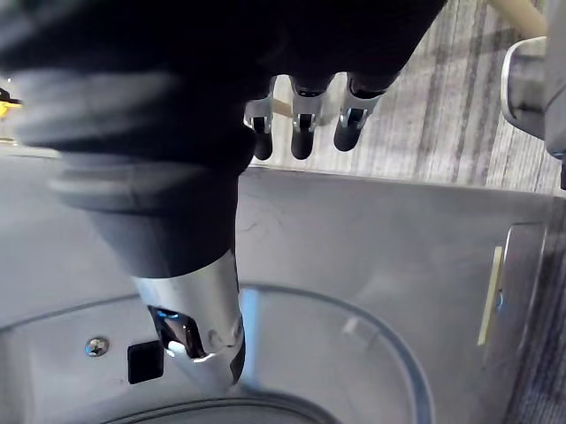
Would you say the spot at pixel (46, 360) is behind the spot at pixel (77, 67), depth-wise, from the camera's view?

yep

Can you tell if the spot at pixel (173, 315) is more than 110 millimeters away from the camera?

nope

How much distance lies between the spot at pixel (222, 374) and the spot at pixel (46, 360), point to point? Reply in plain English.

roughly 90 millimeters

